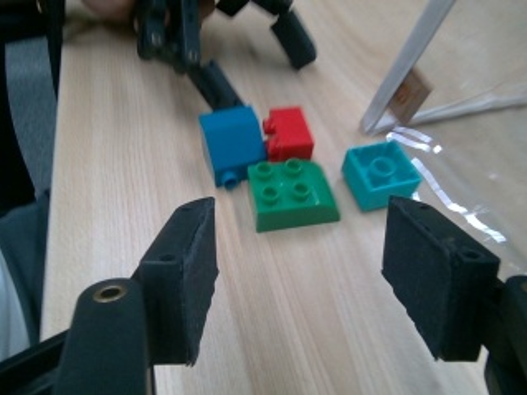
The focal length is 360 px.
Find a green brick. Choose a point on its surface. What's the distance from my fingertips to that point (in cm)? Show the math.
Where the fingertips would meet: pixel (298, 219), depth ≈ 11.2 cm
Green brick: pixel (291, 194), depth ≈ 18.5 cm
Forward = object depth − fingertip depth = 18.5 − 11.2 = 7.3 cm
Right of the fingertips ≈ 0.2 cm
Down from the fingertips ≈ -0.9 cm
Distance = √(forward² + right² + down²) = √(7.3² + 0.2² + (-0.9)²) = 7.4 cm
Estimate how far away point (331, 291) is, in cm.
17.8
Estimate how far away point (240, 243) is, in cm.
19.1
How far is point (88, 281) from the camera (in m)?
0.174
